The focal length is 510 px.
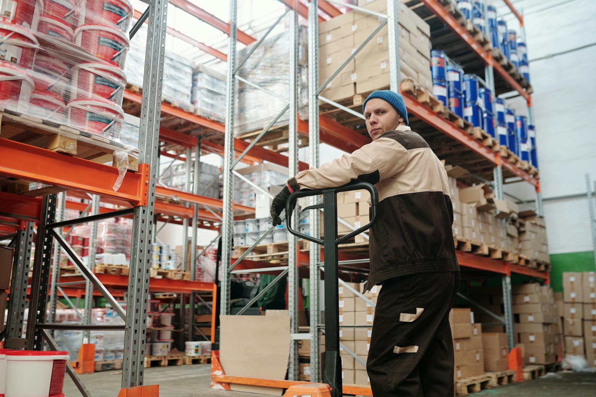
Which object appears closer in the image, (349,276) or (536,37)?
(349,276)

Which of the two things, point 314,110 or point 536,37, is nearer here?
point 314,110

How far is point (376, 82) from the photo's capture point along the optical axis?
591 centimetres

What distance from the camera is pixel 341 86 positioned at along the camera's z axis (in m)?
6.33

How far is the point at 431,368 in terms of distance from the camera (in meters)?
2.25

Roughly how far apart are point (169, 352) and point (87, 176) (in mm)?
7182

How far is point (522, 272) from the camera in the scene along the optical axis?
9211mm

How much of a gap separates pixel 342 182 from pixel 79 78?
1884mm

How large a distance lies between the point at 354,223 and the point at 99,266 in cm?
429

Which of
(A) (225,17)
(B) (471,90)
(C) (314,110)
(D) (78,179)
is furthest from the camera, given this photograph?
(A) (225,17)

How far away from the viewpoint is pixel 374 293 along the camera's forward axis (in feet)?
17.9

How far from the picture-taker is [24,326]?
9.15 metres

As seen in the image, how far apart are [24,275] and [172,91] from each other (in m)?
5.16

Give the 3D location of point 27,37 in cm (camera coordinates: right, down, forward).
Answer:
(-151, -89, 282)

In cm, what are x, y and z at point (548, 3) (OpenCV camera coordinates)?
(591, -461, 1196)

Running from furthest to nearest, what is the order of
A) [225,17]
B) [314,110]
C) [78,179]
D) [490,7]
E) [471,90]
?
1. [225,17]
2. [490,7]
3. [471,90]
4. [314,110]
5. [78,179]

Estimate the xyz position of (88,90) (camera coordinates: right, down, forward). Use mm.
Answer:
(-1274, -661, 3088)

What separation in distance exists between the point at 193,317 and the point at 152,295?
2404mm

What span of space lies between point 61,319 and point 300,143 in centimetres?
549

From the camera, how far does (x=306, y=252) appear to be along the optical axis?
20.7ft

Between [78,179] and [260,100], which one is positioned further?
[260,100]

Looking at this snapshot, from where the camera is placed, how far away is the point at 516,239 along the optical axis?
352 inches

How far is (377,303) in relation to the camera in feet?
7.75
